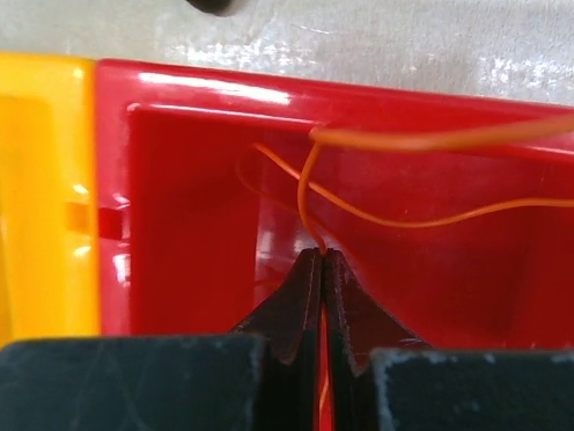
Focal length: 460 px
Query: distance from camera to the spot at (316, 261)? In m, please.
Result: The spot at (316, 261) appears at a camera distance of 0.130 metres.
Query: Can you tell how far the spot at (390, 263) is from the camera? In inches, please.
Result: Seen from the camera, the spot at (390, 263) lies at a depth of 6.4 inches.
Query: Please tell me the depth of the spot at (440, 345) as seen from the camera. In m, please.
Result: The distance between the lens and the spot at (440, 345) is 0.163 metres.
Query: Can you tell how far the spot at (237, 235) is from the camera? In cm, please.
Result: The range from the camera to the spot at (237, 235) is 15.5 centimetres.
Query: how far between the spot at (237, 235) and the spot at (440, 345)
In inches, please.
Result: The actual distance between the spot at (237, 235) and the spot at (440, 345) is close to 3.3 inches.
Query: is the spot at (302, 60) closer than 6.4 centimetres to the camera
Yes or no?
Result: No
